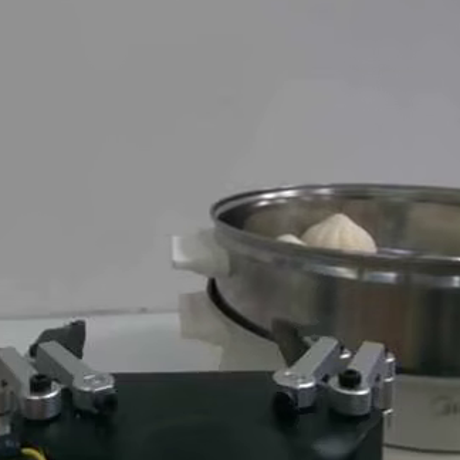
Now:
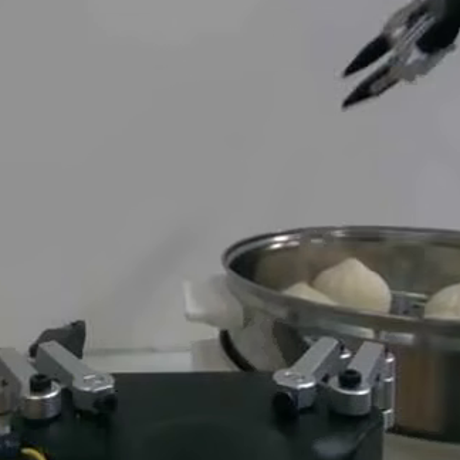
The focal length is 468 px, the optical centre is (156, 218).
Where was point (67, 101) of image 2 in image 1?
[57, 61]
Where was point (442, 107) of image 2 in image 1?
[434, 69]
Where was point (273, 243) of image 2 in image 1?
[261, 200]
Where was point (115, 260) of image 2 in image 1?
[107, 222]
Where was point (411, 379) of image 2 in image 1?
[390, 316]
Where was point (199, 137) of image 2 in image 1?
[190, 98]
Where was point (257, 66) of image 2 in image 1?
[250, 25]
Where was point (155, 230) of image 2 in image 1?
[146, 192]
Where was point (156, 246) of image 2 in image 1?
[148, 208]
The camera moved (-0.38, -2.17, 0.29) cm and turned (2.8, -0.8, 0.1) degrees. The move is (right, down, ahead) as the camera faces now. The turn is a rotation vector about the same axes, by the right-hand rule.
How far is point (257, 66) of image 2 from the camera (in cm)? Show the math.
Same point in image 1: (250, 25)
Lens distortion: small
Without the rotation = (250, 25) rotated by (-2.8, 0.8, -0.1) degrees = (255, 51)
Shift in y = 51 − 66 = -15 px
Pixels from centre = 51 − 218 = -167 px
Depth = (focal length × move down − pixels from centre × move ahead) / shift = (468 × (-2.17) − (-167) × 0.29) / (-15) = (-1015.56 − (-48.43)) / (-15) = -967.13 / (-15) = 64.5 cm
